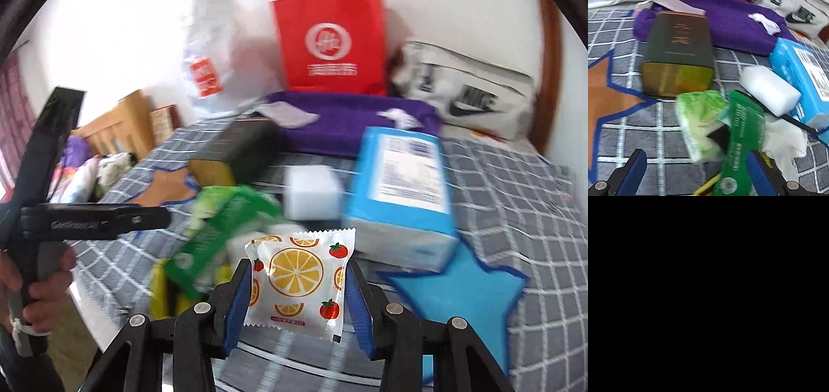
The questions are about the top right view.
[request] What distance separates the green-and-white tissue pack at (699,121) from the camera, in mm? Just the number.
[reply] 172
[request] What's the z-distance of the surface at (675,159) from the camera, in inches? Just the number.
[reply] 6.4
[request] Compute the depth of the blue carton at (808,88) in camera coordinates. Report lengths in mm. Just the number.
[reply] 214
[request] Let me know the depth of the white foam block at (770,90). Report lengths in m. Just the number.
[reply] 0.207
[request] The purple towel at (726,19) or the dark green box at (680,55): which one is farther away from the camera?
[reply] purple towel
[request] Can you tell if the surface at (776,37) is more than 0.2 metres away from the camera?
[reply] yep
